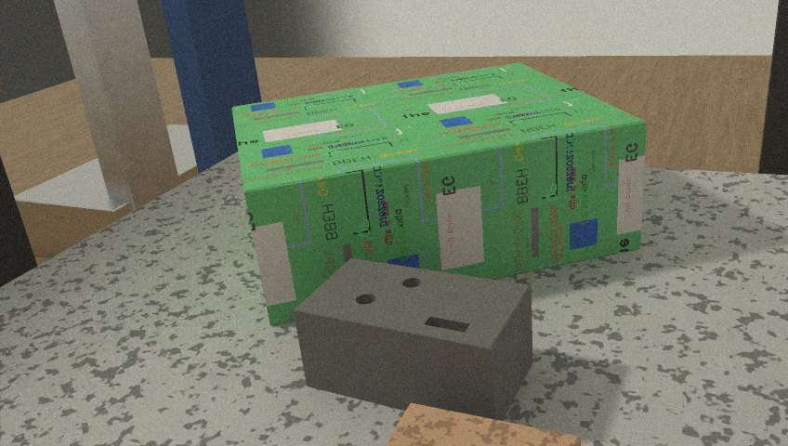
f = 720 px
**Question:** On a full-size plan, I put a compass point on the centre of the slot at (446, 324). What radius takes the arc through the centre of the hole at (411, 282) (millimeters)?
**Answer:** 30 mm

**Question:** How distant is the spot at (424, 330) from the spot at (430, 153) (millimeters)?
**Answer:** 88 mm

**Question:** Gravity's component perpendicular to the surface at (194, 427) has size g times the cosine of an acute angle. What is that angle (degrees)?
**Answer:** 0°

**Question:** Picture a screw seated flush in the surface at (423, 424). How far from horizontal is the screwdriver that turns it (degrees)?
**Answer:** 90°

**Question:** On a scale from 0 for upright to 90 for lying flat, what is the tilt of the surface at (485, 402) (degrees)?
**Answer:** 0°

